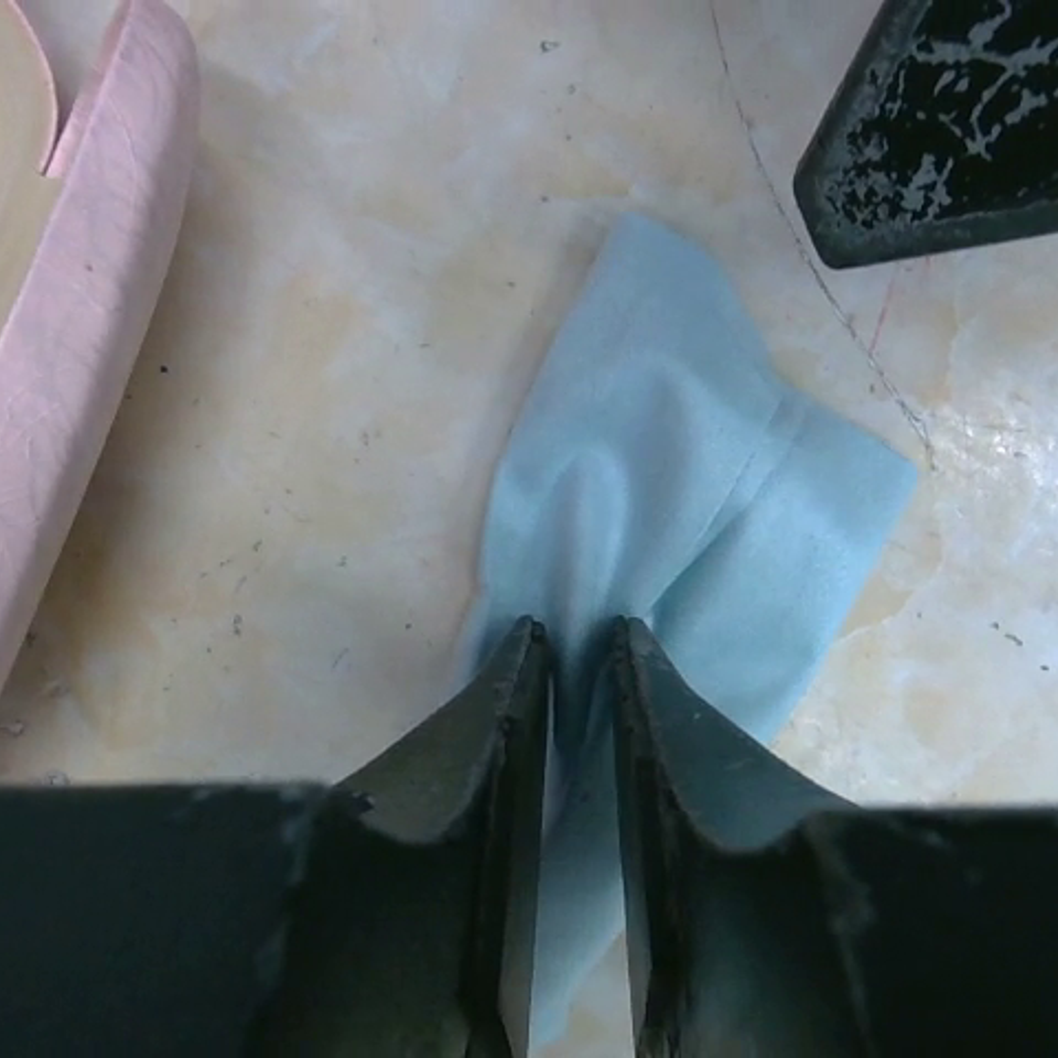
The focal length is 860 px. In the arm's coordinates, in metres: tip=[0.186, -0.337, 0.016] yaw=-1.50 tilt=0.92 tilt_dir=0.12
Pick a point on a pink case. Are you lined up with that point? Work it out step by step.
Pink case: pixel (47, 397)
Where the gripper would land if lowered straight down: (580, 641)
Gap right in the picture ≈ -0.063 m
Gap up in the picture ≈ 0.034 m
Picture right, in the arm's axes = (cos(yaw), sin(yaw)) = (cos(-1.50), sin(-1.50)) = (0.071, -0.997)
Picture up, in the arm's axes = (-sin(yaw), cos(yaw)) = (0.997, 0.071)
Move = gap right * picture right + gap up * picture up = -0.063 * (0.071, -0.997) + 0.034 * (0.997, 0.071) = (0.029, 0.065) m
Target = tip + move = (0.186, -0.337) + (0.029, 0.065) = (0.215, -0.272) m
Distance to move = sqrt(0.029^2 + 0.065^2) = 0.071 m
Lined up (within 0.02 m)? 0.071 >= 0.02, so no
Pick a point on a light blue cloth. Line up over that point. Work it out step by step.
Light blue cloth: pixel (675, 490)
Where the gripper would land if lowered straight down: (580, 641)
Gap right in the picture ≈ 0.017 m
Gap up in the picture ≈ 0.025 m
Picture right, in the arm's axes = (cos(yaw), sin(yaw)) = (cos(-1.50), sin(-1.50)) = (0.071, -0.997)
Picture up, in the arm's axes = (-sin(yaw), cos(yaw)) = (0.997, 0.071)
Move = gap right * picture right + gap up * picture up = 0.017 * (0.071, -0.997) + 0.025 * (0.997, 0.071) = (0.026, -0.015) m
Target = tip + move = (0.186, -0.337) + (0.026, -0.015) = (0.212, -0.352) m
Distance to move = sqrt(0.026^2 + (-0.015)^2) = 0.030 m
Lined up before moving (within 0.02 m)? 0.030 >= 0.02, so no
